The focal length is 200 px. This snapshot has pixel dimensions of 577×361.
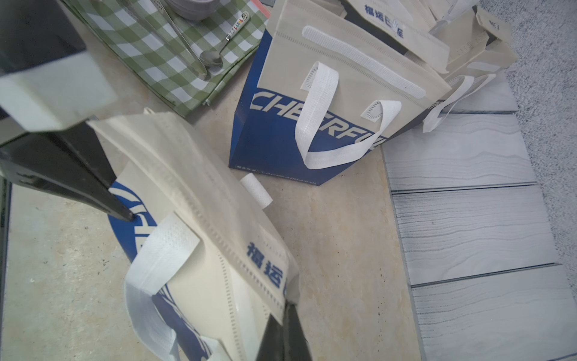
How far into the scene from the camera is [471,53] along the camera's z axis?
28.3 centimetres

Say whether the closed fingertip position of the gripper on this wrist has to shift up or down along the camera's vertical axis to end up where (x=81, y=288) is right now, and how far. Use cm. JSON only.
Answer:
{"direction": "down", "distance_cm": 6.9}

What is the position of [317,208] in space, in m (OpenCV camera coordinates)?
(0.071, 0.033, 0.430)

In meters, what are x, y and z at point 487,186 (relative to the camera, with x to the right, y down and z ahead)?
(0.374, -0.010, 0.371)

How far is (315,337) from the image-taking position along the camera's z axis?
15.00 inches

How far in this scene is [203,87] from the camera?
1.196ft

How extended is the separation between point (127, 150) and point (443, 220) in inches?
21.14

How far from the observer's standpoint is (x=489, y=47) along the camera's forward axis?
0.939ft

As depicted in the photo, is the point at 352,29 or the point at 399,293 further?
the point at 399,293

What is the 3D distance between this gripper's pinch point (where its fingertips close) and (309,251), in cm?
32.0

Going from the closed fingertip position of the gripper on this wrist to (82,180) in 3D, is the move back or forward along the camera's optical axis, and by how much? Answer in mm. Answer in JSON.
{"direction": "forward", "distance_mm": 43}

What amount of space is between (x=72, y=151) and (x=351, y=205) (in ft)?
1.47

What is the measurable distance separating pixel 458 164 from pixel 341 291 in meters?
0.34

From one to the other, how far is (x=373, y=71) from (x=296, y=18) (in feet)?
0.29

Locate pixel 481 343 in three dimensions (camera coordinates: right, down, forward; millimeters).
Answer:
(377, 269, 384)

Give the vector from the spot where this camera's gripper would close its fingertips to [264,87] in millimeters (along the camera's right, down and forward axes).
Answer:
(-22, -154, 121)

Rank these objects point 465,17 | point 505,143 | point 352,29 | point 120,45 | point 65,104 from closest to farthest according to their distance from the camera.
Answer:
point 65,104 < point 352,29 < point 465,17 < point 120,45 < point 505,143

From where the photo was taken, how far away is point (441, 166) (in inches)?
16.91

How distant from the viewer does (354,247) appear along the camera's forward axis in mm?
450

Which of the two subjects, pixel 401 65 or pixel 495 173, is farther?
pixel 495 173

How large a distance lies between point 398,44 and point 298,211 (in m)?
0.29

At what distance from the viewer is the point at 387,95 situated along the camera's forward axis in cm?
22.2

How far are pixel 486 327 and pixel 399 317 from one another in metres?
0.15

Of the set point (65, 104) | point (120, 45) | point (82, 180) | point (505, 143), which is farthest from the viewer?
point (505, 143)

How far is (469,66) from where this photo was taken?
291 mm

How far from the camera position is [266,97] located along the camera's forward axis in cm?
22.6

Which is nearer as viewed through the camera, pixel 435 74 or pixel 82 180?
pixel 82 180
